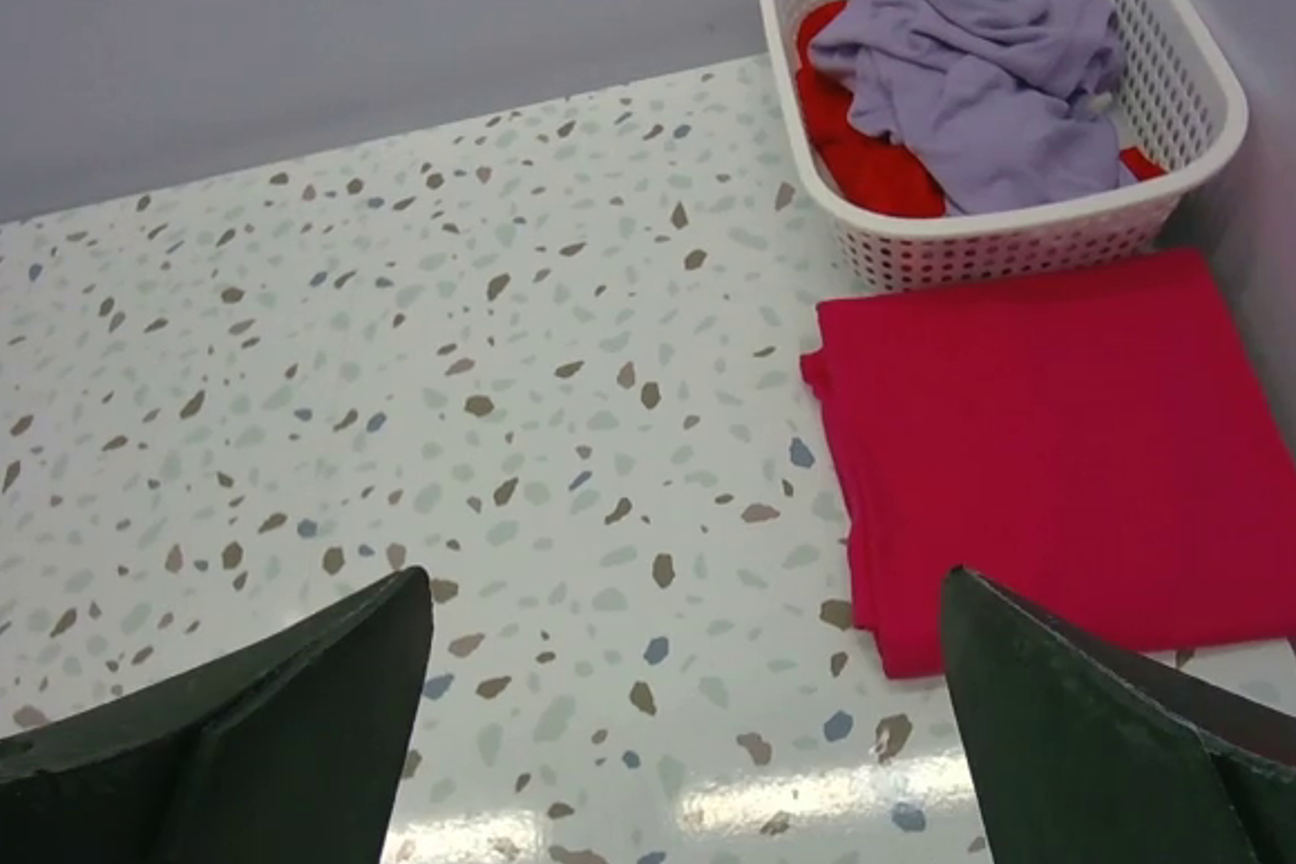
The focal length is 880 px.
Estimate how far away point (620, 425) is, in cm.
53.5
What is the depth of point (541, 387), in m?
0.56
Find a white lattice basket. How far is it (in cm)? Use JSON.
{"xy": [1180, 97], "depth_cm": 50.0}
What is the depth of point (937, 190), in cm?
52.7
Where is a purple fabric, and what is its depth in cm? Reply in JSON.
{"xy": [973, 56], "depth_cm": 53.2}
